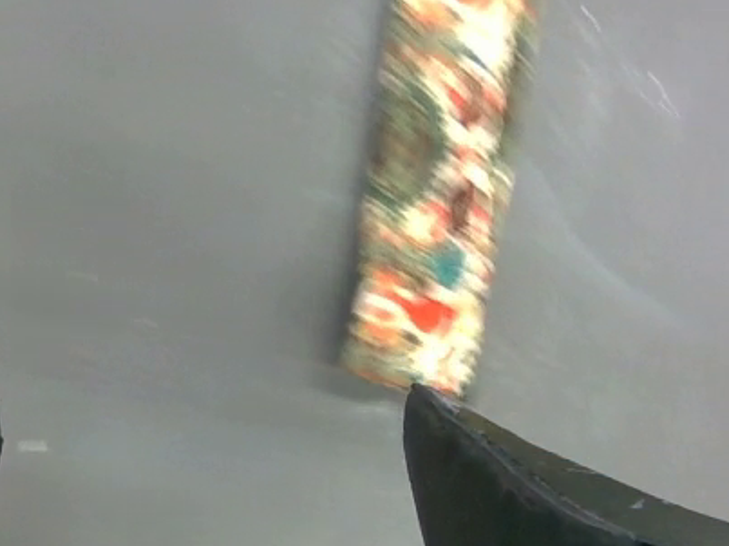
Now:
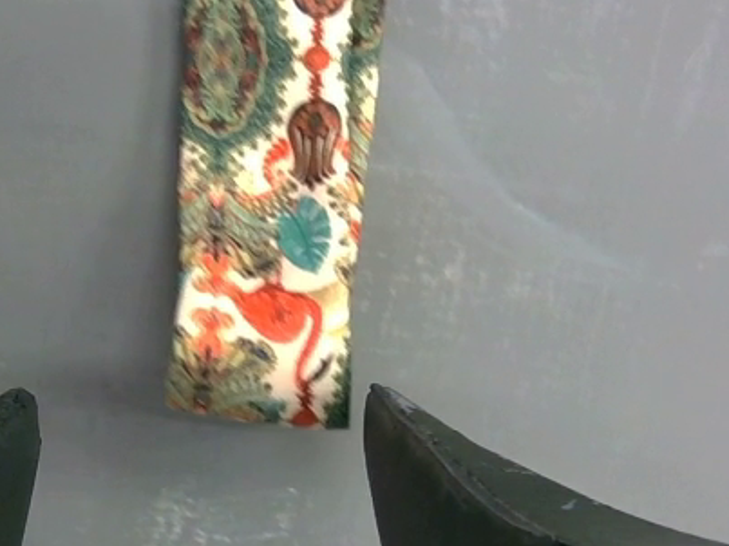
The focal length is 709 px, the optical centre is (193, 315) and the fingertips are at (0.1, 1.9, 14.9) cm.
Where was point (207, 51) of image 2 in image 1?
[390, 142]
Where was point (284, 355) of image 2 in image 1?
[427, 342]
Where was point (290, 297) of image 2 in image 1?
[435, 304]
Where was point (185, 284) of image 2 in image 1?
[360, 288]
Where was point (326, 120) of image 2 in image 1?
[470, 194]
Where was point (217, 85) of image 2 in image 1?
[395, 165]
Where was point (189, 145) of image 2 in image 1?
[370, 201]
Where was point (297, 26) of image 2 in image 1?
[455, 133]
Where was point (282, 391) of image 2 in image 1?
[422, 365]
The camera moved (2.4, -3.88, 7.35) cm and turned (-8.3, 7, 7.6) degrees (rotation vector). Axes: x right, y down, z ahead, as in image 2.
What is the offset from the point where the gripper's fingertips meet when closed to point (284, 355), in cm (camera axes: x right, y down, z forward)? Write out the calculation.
Match in image 1: (427, 342)
Lens distortion: small
Without the rotation = (427, 342) rotated by (8.3, -7, -7.6) degrees = (330, 215)
Shift in y = 215 - 355 = -140 px
Pixels from centre = 215 - 315 = -100 px
Depth = (focal length * move down - pixels from centre * move ahead) / shift = (709 * (-3.88) - (-100) * 7.35) / (-140) = (-2750.92 - (-735)) / (-140) = -2015.92 / (-140) = 14.4 cm
Right of the camera = (x - centre x) * depth / focal length = (284 - 193) * 14.4 / 709 = 1.8 cm
Down from the camera = (y - centre y) * depth / focal length = (355 - 315) * 14.4 / 709 = 0.8 cm
From the fingertips = (right, down, depth) - fingertips = (1.8, 0.8, 14.4) - (0.1, 1.9, 14.9) = (1.7, -1.1, -0.5) cm
Is that point where the fingertips would close? maybe
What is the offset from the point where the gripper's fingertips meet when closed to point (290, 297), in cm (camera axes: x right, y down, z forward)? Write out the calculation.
Match in image 1: (435, 304)
Lens distortion: small
Without the rotation = (435, 304) rotated by (8.3, -7, -7.6) degrees = (335, 177)
Shift in y = 177 - 297 = -120 px
Pixels from centre = 177 - 315 = -138 px
Depth = (focal length * move down - pixels from centre * move ahead) / shift = (709 * (-3.88) - (-138) * 7.35) / (-120) = (-2750.92 - (-1014.3)) / (-120) = -1736.62 / (-120) = 14.5 cm
Right of the camera = (x - centre x) * depth / focal length = (290 - 193) * 14.5 / 709 = 2.0 cm
Down from the camera = (y - centre y) * depth / focal length = (297 - 315) * 14.5 / 709 = -0.4 cm
From the fingertips = (right, down, depth) - fingertips = (2.0, -0.4, 14.5) - (0.1, 1.9, 14.9) = (1.9, -2.3, -0.4) cm
Is that point where the fingertips would close? maybe
